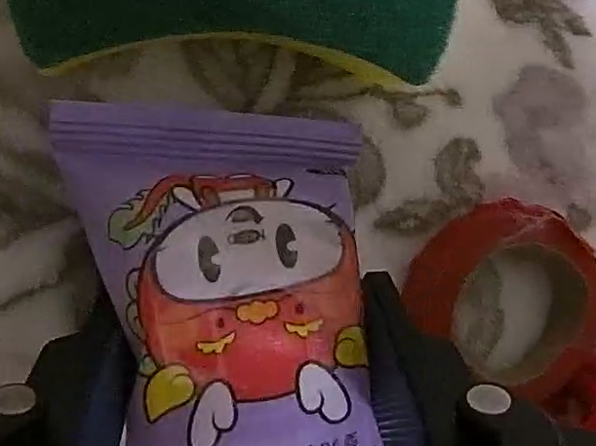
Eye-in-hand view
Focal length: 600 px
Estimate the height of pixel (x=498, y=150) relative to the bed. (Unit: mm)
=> 0 mm.
